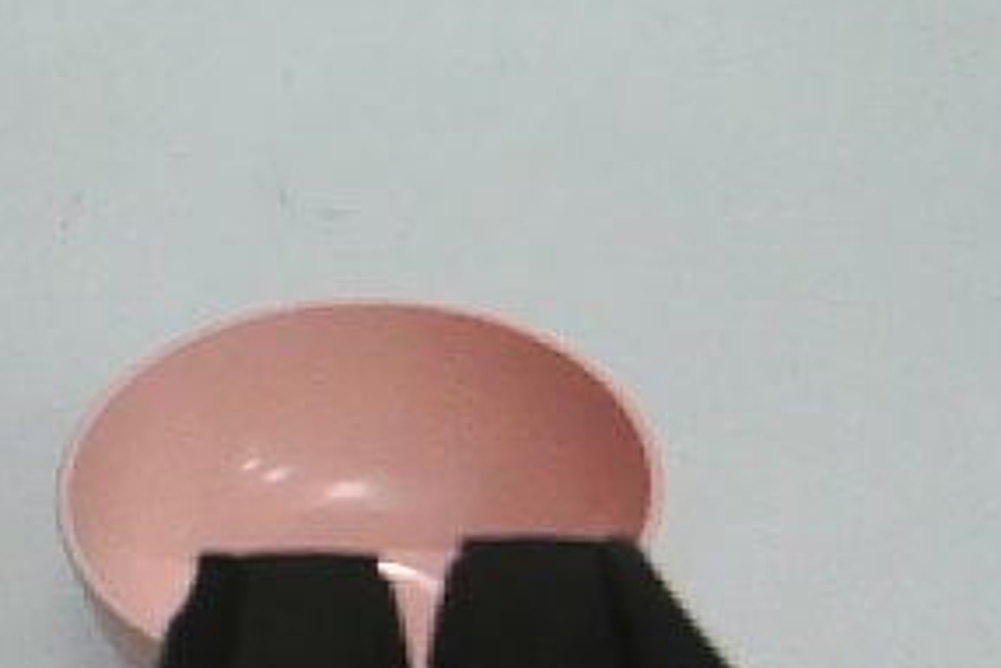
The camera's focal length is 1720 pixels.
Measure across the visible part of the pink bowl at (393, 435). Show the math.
Physical size ≈ 13.3 cm
Opposite edges: (64, 482), (659, 482)
Size in the image = 659 - 64 = 595 px
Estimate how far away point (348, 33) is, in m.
0.721
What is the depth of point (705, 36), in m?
0.714
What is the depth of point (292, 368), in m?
0.434
